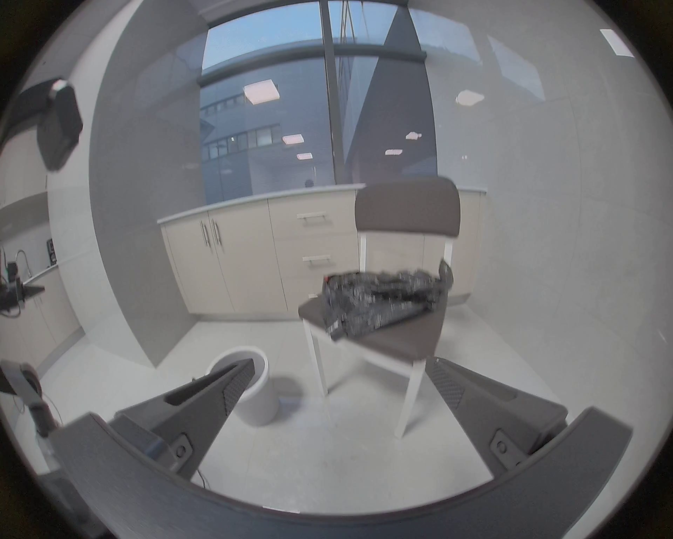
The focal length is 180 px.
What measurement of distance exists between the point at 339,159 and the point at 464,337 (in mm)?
1464

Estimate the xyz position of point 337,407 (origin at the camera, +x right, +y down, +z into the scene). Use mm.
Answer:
(6, 542, 610)

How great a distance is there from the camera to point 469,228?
0.916 metres

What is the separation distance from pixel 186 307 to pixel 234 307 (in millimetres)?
427

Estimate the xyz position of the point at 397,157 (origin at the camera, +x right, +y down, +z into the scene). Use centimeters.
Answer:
(48.3, -88.8, 125.4)

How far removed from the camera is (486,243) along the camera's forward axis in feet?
2.961

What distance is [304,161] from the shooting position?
51.07 inches

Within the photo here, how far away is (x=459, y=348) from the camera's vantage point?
0.798m

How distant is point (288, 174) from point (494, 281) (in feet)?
5.342

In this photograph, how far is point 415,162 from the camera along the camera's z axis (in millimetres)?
1271

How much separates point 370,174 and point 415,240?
696mm

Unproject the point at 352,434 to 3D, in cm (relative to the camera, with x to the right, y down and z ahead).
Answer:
(5.7, 58.0, 50.3)

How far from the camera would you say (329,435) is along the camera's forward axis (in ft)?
1.656

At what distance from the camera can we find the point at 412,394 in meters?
0.366

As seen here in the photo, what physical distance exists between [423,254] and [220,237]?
3.819ft

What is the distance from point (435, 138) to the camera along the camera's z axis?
3.910 ft

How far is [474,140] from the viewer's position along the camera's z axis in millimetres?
809

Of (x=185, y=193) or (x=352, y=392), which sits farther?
(x=185, y=193)

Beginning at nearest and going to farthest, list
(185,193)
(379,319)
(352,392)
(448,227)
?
(379,319) → (448,227) → (352,392) → (185,193)

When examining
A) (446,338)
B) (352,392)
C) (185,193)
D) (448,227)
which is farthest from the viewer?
(185,193)

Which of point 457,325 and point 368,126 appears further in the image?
point 368,126

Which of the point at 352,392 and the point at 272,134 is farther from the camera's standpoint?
the point at 272,134

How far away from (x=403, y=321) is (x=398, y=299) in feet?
0.209
